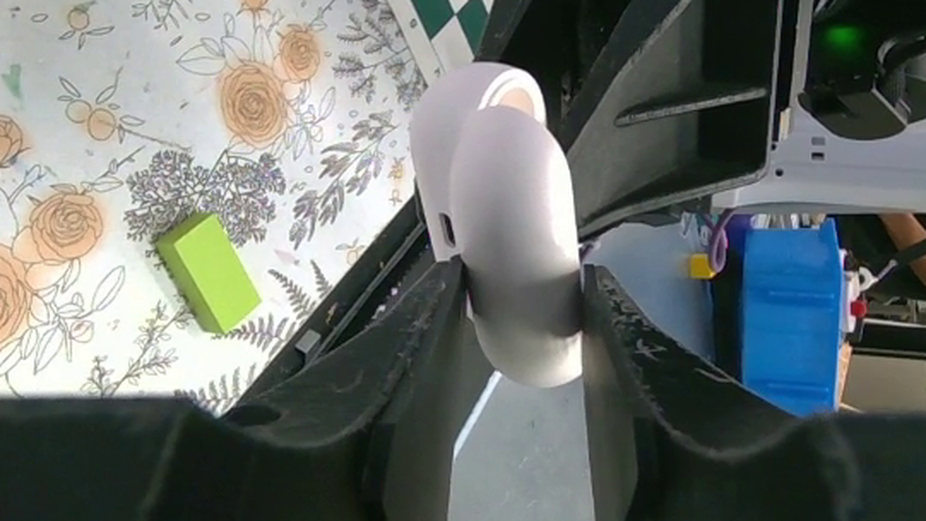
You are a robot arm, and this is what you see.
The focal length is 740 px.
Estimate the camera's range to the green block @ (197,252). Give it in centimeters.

31.8 centimetres.

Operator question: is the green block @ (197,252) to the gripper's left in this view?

Yes.

